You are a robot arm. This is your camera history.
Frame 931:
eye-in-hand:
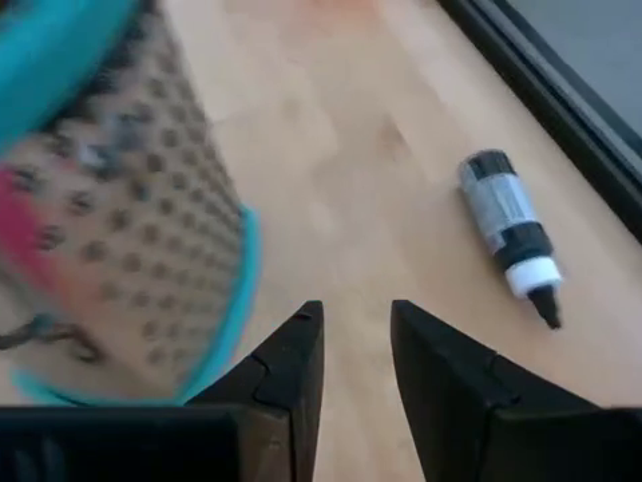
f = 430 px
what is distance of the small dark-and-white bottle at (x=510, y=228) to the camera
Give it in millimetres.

about 262 mm

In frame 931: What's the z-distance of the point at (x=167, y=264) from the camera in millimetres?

about 177 mm

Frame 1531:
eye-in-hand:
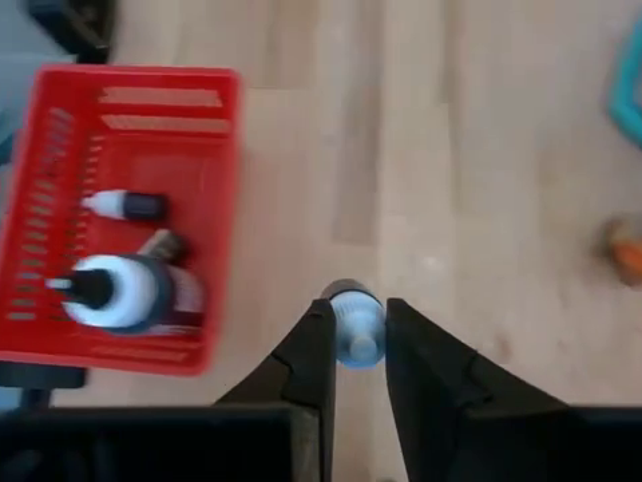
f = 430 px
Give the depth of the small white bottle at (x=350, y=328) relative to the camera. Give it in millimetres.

about 99 mm

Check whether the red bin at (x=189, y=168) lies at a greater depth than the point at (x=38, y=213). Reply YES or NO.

YES

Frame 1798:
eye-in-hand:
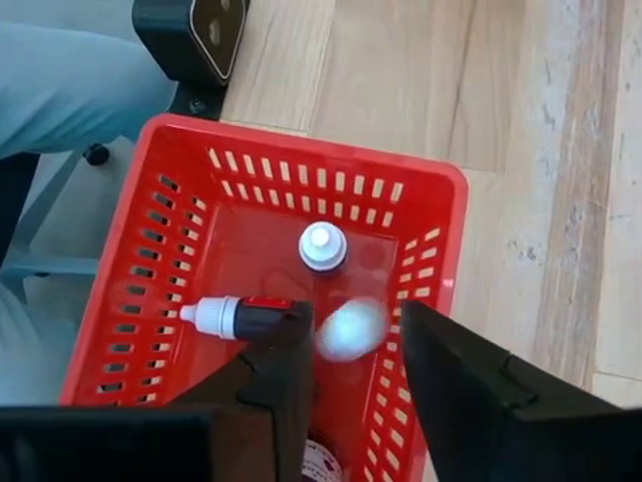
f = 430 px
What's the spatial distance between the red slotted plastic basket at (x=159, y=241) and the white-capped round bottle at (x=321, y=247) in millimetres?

about 64 mm

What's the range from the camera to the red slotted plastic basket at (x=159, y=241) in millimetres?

about 167 mm

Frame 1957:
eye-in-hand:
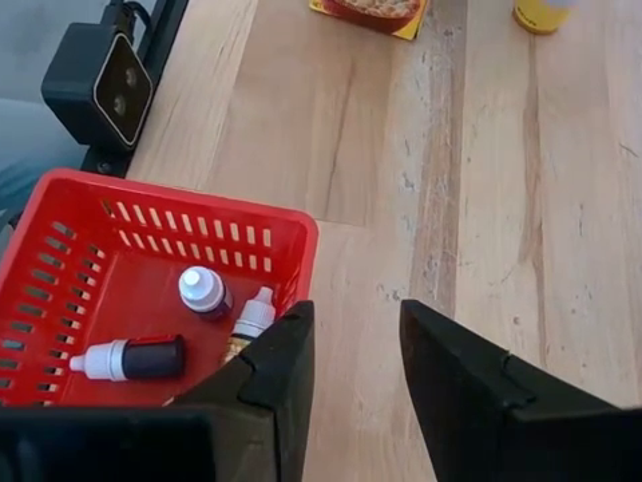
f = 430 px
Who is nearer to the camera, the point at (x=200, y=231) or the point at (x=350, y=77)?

the point at (x=200, y=231)

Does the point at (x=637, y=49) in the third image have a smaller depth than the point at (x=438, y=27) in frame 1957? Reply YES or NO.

YES

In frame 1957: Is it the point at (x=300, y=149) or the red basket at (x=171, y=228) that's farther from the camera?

the point at (x=300, y=149)

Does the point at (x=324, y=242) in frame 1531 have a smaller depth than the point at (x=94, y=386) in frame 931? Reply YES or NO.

NO

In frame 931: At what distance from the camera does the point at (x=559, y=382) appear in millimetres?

about 242 mm

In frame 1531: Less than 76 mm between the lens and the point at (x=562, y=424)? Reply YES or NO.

YES

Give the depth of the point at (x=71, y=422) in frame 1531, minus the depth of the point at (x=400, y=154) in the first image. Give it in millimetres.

-294 mm

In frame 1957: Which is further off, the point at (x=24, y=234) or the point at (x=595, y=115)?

the point at (x=595, y=115)

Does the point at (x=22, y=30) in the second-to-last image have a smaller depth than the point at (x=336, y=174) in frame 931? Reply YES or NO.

NO

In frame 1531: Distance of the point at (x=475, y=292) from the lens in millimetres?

about 249 mm

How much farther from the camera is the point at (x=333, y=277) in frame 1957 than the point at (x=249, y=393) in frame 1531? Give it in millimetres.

160 mm

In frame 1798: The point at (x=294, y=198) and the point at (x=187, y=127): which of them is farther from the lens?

the point at (x=294, y=198)

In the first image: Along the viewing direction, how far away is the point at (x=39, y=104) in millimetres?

about 104 mm

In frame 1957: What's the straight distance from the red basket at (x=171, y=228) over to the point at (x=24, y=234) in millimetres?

about 55 mm

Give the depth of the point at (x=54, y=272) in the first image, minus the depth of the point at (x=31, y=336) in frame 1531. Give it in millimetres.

-87 mm

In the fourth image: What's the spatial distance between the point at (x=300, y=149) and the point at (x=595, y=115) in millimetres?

about 185 mm

